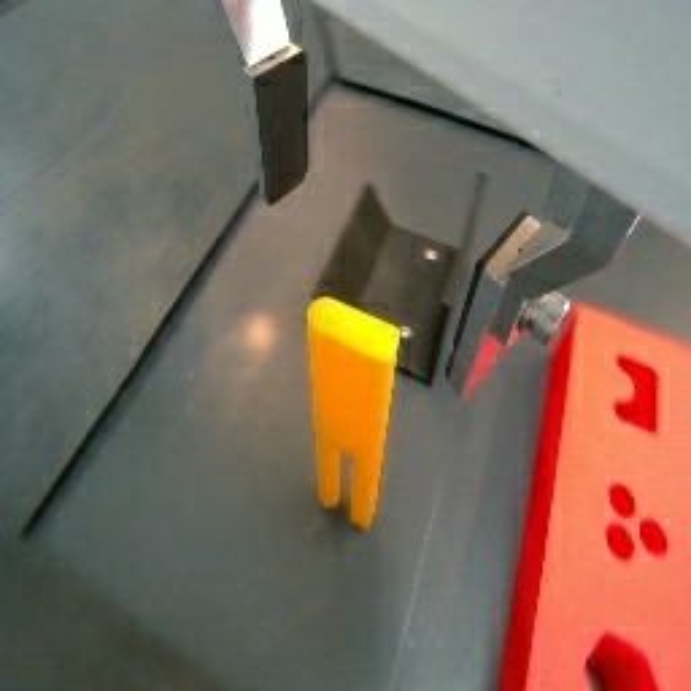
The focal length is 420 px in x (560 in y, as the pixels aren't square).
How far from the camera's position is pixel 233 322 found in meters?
0.374

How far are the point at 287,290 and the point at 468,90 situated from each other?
0.324 m

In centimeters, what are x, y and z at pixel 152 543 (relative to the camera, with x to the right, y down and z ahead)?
(-12.6, 10.0, 28.6)

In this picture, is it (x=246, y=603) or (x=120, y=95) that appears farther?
(x=120, y=95)

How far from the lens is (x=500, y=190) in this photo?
0.454 m

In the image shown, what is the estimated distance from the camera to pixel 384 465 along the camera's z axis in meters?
0.312

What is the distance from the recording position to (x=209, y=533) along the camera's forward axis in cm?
29.0

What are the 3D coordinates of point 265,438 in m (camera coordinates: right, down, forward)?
(-0.055, 0.052, 0.322)

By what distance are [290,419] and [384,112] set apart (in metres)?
0.339

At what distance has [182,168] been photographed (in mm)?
393

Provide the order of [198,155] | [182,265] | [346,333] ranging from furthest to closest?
[198,155], [182,265], [346,333]

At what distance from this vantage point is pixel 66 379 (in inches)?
12.18

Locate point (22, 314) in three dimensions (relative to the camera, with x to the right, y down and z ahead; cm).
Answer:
(-22.4, -1.8, 29.7)

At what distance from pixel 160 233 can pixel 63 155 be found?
0.270 feet

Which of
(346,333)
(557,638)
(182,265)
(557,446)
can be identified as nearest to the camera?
(346,333)

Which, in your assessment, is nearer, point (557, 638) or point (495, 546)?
point (557, 638)

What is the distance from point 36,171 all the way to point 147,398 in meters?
0.151

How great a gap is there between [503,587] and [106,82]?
428 mm

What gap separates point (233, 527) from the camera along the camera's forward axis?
0.292 m

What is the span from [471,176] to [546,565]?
0.330m

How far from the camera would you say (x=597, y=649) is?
0.747ft

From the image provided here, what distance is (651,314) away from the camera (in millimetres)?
376

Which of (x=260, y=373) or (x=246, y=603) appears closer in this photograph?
(x=246, y=603)
